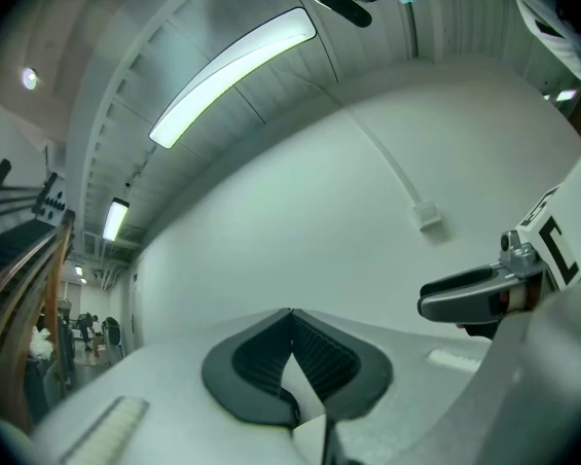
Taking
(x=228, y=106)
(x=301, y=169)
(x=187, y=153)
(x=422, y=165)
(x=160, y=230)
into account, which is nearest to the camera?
(x=422, y=165)

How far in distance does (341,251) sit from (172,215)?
1879 millimetres

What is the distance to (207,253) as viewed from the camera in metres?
1.01

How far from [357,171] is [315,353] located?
2.442 ft

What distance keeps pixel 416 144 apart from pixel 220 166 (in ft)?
4.73

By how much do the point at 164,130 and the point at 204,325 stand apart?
128.7 cm

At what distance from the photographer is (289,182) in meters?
0.83

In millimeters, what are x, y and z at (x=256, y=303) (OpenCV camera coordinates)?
(-167, 355, 718)

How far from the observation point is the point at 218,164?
1.32m

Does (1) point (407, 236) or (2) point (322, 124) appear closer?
(1) point (407, 236)

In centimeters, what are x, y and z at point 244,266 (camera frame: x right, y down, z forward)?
(-25.3, 18.9, 81.8)

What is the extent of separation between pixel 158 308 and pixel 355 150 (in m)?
2.15

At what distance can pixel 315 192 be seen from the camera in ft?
2.42

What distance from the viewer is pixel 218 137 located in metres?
1.17

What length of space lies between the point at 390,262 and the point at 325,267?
24.9 centimetres

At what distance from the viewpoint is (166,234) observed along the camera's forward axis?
1.52m

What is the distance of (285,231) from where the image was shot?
0.76 metres

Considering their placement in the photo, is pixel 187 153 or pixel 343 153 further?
pixel 187 153

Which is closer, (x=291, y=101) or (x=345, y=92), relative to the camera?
(x=345, y=92)

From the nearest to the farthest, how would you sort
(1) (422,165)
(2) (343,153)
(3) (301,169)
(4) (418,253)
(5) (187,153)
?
(4) (418,253) → (1) (422,165) → (2) (343,153) → (3) (301,169) → (5) (187,153)

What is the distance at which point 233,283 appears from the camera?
2.699 ft

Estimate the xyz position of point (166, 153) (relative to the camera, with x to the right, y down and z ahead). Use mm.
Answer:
(-1171, -746, 1135)

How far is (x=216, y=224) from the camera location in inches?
41.29
